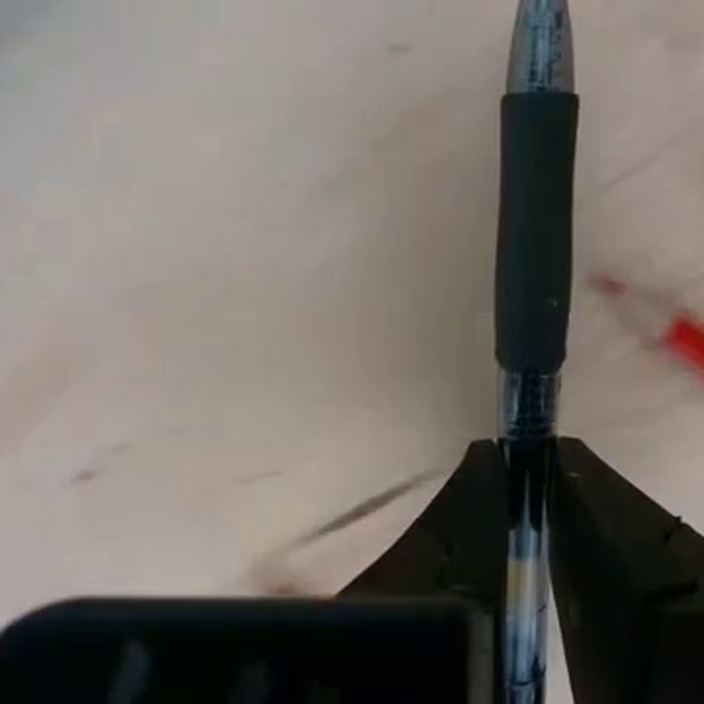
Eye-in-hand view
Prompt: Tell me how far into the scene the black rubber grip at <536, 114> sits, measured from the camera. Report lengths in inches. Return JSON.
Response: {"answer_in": 3.2}

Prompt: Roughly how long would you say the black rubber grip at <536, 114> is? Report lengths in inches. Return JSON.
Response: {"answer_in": 1.4}

